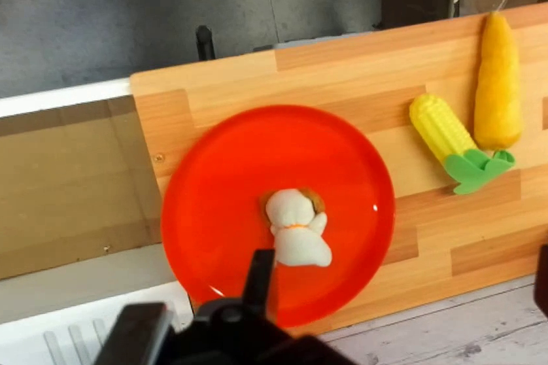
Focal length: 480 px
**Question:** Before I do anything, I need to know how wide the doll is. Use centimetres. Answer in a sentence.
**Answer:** I'd put it at 4.2 centimetres.

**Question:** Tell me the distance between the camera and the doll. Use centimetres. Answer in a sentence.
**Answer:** I'd say 35.4 centimetres.

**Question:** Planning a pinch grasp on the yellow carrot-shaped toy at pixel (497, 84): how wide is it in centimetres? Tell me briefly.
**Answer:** About 3.2 centimetres across.

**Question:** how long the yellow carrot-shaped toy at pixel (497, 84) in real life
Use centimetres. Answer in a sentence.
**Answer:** I make the yellow carrot-shaped toy at pixel (497, 84) about 10.8 centimetres.

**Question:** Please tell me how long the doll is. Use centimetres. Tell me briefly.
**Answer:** Approximately 5.9 centimetres.

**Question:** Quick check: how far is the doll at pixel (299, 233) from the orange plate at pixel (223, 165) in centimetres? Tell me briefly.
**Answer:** Around 8.1 centimetres.

